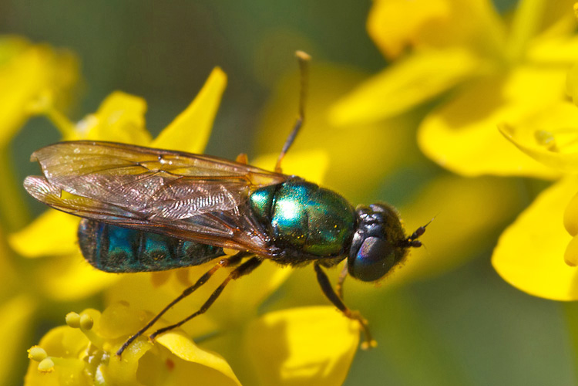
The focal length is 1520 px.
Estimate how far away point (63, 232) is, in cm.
4.1
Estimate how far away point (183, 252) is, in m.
0.038
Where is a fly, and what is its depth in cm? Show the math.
Location: (215, 215)
Opposite edges: (24, 184), (418, 246)
Span in the image = sqrt((418 - 24)^2 + (246 - 184)^2) = 399 px
Physical span ≈ 1.0 cm
Distance = focal length * physical span / span in the image = 1520 * 1.0 / 399 = 3.8 cm
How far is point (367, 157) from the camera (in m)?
0.054
